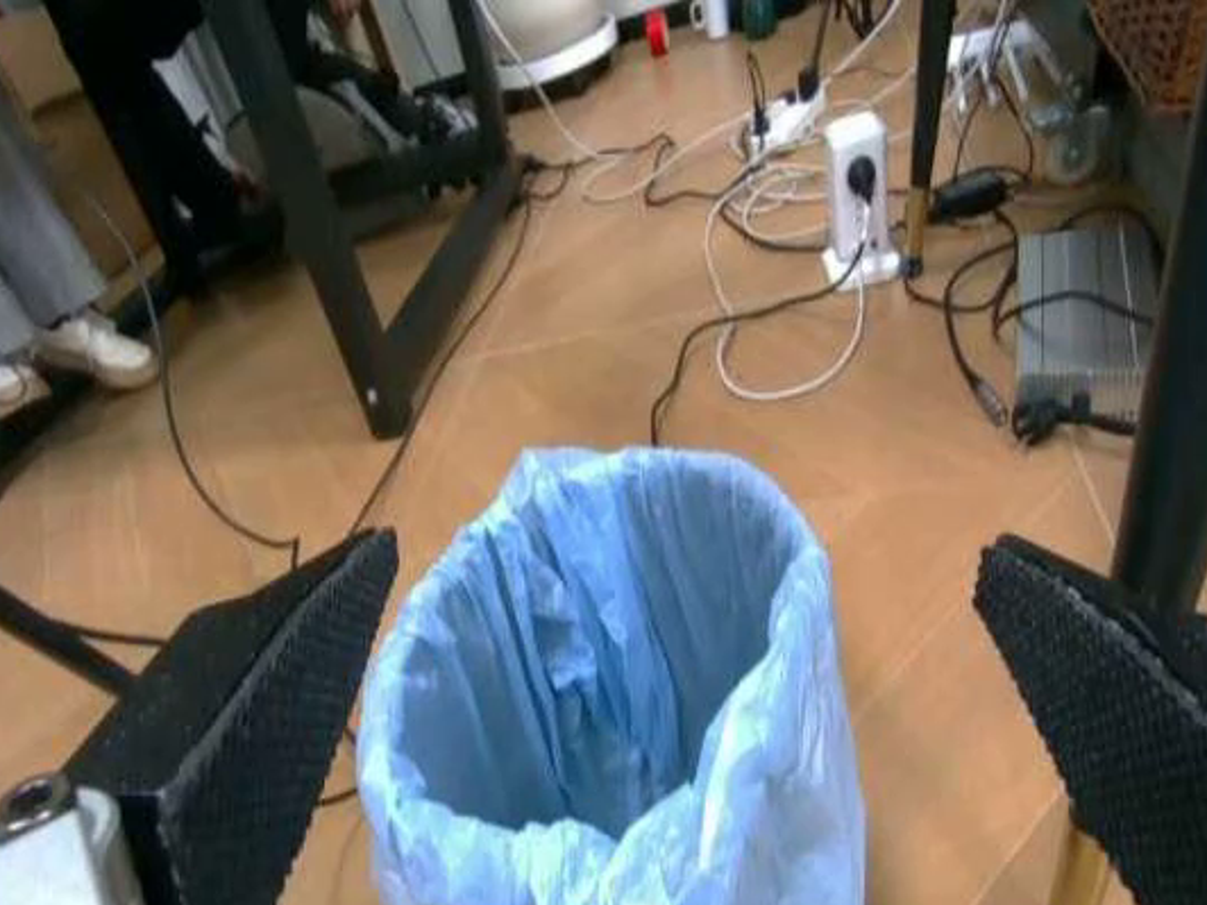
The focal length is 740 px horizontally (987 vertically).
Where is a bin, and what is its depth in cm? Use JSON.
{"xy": [620, 747], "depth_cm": 52.3}
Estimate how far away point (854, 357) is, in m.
0.92
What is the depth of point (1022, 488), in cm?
70.5
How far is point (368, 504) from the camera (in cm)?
95.7
